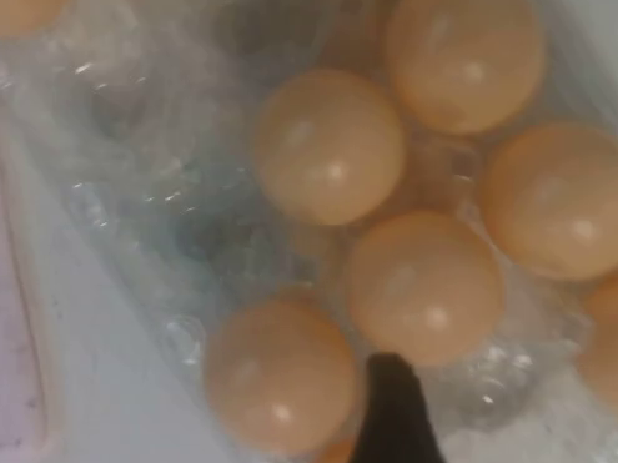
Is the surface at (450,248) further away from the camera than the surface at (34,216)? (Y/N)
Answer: N
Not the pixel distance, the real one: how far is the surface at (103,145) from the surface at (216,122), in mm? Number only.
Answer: 39
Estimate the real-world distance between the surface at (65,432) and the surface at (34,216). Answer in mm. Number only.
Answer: 74
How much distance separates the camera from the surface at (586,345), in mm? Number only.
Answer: 225
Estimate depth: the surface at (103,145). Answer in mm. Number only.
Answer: 246
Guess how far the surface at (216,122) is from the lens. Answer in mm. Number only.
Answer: 242
